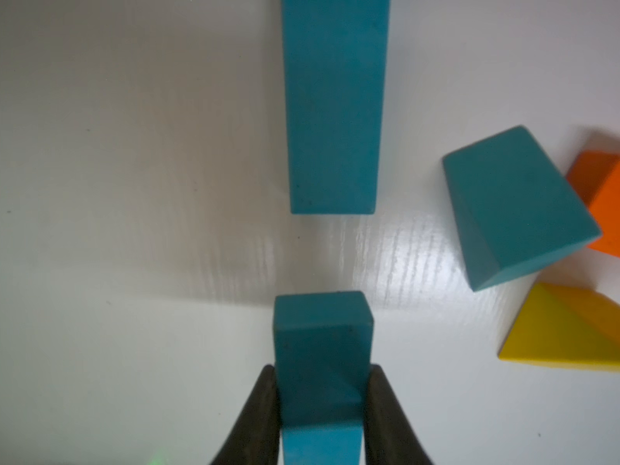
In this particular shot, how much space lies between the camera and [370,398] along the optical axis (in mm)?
77

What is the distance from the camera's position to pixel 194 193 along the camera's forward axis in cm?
10.3

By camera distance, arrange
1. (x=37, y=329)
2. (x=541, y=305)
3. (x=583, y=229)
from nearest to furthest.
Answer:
(x=583, y=229) → (x=541, y=305) → (x=37, y=329)

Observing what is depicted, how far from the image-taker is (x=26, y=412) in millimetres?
156

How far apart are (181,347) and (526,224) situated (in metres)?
0.151

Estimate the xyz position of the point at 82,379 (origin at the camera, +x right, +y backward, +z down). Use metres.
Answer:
(-0.120, -0.144, 0.073)

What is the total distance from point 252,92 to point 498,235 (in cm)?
9.1

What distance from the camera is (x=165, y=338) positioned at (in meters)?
0.130

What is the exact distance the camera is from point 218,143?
96 millimetres

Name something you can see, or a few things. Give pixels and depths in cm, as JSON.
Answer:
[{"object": "teal bar", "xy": [323, 333], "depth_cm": 7.2}]

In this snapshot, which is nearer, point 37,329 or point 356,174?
point 356,174

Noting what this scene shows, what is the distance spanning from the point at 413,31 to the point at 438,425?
174mm

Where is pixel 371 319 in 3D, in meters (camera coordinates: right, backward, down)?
(0.018, -0.074, 0.023)

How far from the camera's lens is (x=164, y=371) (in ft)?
0.453

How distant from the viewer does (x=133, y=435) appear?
159 millimetres

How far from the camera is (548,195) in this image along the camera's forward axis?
7.6 centimetres

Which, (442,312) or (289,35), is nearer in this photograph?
(289,35)

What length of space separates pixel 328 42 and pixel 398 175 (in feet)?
0.154
